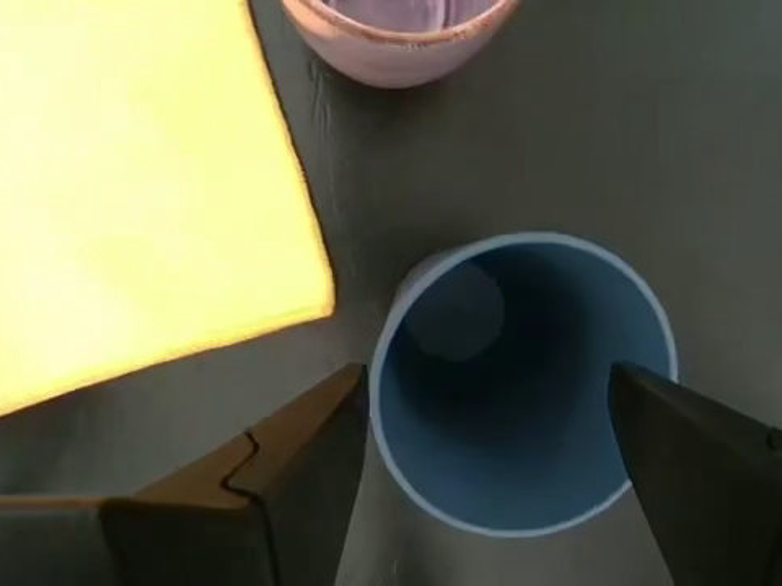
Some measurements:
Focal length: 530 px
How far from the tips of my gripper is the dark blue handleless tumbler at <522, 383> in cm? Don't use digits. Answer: twelve centimetres
